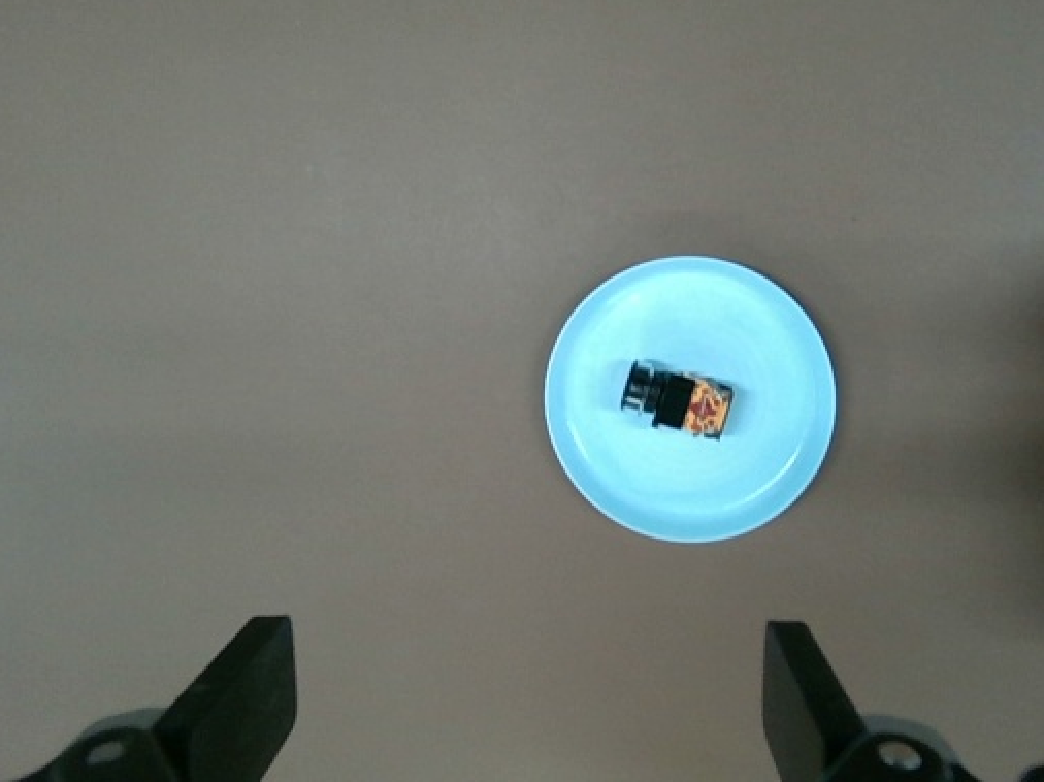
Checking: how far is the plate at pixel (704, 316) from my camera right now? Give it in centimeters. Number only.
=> 51.7
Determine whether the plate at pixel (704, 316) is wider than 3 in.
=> Yes.
